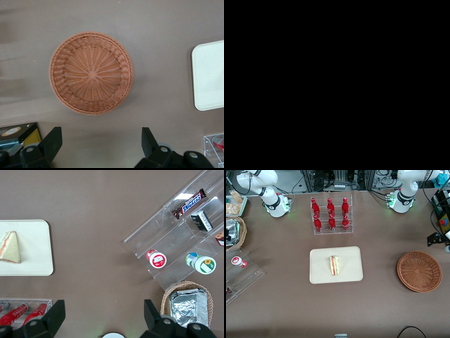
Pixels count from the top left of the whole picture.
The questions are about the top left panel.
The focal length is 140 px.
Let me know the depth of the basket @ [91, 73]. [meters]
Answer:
0.515 meters from the camera.
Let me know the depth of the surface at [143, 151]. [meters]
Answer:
0.136 meters from the camera.
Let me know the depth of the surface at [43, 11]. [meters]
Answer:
0.482 meters from the camera.
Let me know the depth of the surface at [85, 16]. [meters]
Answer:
0.486 meters from the camera.
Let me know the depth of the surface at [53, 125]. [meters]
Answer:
0.577 meters from the camera.
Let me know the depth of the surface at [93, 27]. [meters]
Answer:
0.494 meters from the camera.
